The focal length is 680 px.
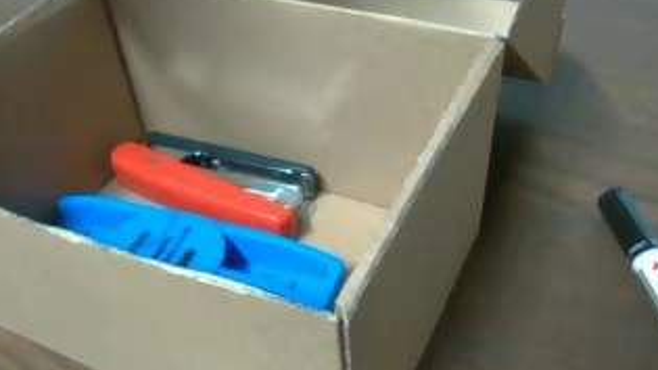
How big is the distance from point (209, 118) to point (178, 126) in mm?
25

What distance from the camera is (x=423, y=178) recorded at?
7.34 inches

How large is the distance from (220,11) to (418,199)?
145 millimetres

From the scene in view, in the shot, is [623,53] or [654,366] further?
[623,53]

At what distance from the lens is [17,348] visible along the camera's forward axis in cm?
27.5

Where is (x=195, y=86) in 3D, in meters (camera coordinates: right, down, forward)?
(-0.064, -0.046, 0.325)

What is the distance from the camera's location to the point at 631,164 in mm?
335

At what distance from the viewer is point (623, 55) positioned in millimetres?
405

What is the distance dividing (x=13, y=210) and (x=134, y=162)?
5.8 centimetres

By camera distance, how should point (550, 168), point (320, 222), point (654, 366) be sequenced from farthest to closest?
1. point (550, 168)
2. point (320, 222)
3. point (654, 366)

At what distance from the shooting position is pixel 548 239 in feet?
0.99

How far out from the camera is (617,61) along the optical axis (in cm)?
40.0

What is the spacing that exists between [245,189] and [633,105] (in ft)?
0.71

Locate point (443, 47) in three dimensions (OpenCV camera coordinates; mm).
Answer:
(42, -50, 251)

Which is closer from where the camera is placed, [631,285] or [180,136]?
[631,285]

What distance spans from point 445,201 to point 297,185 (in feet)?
0.35

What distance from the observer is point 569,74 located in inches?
15.55

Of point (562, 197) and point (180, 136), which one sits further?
point (180, 136)

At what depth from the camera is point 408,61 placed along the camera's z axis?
0.860ft

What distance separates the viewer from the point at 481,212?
317mm

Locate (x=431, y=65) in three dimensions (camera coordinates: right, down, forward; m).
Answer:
(0.038, -0.044, 0.258)

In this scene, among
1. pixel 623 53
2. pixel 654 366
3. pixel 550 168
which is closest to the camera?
pixel 654 366

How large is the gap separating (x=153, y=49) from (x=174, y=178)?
63 mm
